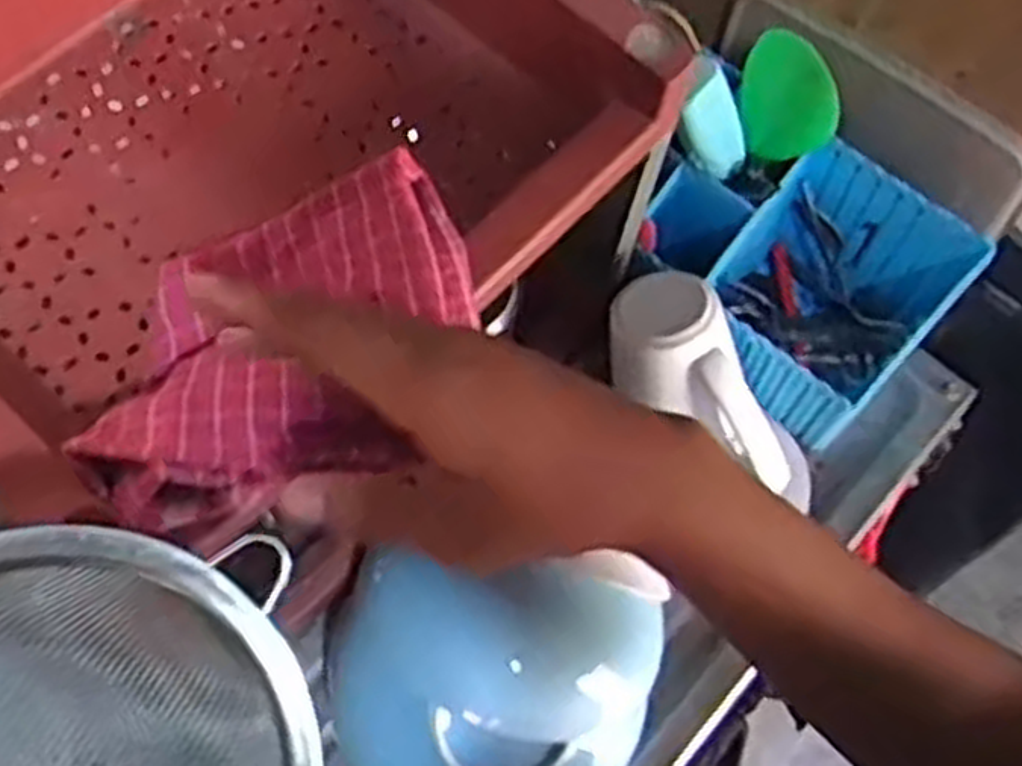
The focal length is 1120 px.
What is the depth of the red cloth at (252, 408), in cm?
47.5
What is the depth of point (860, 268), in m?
0.629
